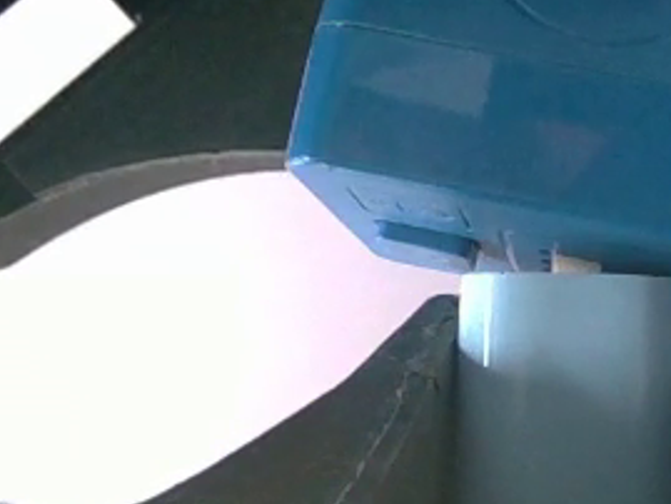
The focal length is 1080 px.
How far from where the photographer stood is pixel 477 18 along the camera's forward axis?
112 millimetres

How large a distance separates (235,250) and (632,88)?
0.773 meters

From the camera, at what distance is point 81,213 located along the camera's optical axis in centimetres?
20.9

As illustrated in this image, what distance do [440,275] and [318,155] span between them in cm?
75.7

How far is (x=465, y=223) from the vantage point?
0.393 feet

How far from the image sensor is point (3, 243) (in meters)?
0.208

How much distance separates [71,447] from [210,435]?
0.092 m

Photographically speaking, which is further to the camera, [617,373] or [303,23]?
[303,23]

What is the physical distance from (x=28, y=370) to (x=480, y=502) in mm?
750

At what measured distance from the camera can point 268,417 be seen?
82.8 cm

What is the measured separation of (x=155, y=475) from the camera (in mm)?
810

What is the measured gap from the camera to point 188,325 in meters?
0.850

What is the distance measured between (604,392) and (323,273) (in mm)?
761

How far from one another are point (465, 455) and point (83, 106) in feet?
0.376

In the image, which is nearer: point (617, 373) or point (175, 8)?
point (617, 373)

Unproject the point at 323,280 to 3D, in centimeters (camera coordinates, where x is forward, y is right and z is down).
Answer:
(86.8, -0.6, 2.2)

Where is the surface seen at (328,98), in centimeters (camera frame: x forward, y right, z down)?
(11.5, 0.0, -1.6)

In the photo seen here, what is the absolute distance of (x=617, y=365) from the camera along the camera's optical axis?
0.363 feet

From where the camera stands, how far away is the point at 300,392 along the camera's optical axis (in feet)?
2.737

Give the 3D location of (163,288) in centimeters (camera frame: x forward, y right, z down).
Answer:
(85.8, -12.2, 2.6)
